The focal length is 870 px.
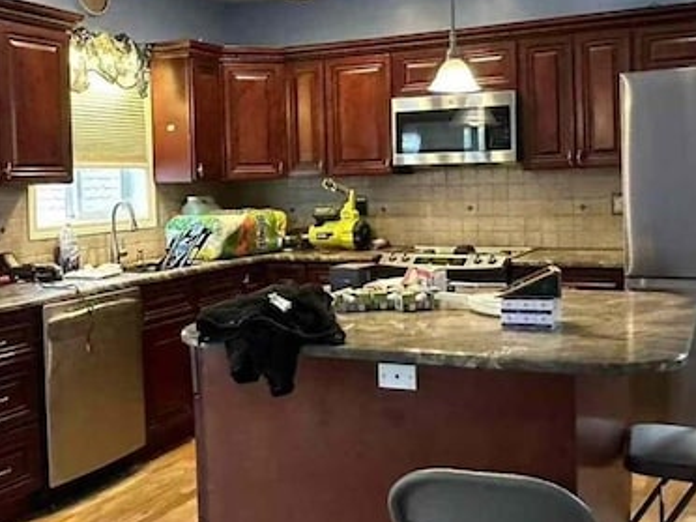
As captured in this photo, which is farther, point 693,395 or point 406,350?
point 693,395

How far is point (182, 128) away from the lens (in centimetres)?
530

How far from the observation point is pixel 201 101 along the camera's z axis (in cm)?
535

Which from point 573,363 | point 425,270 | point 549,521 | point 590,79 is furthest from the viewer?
point 590,79

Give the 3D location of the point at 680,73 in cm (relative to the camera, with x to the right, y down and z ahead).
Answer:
(155, -87, 398)

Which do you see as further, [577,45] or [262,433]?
[577,45]

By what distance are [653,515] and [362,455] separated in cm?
161

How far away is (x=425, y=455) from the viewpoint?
2611 millimetres

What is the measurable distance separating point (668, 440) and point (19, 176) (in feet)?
9.86

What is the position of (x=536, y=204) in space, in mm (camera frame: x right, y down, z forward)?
(1163, -350, 5358)

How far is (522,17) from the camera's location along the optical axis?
5279 mm

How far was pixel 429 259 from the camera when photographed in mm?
5078

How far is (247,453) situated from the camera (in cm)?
288

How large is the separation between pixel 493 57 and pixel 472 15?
0.51 meters

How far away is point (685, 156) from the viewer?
3999mm

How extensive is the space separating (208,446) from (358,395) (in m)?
0.61

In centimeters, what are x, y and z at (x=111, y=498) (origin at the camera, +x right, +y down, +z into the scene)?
(-108, 107, 405)

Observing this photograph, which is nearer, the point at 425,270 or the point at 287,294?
the point at 287,294

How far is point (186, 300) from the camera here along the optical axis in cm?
473

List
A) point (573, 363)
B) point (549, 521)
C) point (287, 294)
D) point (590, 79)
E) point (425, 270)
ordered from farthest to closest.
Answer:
1. point (590, 79)
2. point (425, 270)
3. point (287, 294)
4. point (573, 363)
5. point (549, 521)

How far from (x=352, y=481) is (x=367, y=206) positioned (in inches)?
131

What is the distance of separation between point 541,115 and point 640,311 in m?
2.21

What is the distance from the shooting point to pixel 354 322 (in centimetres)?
290
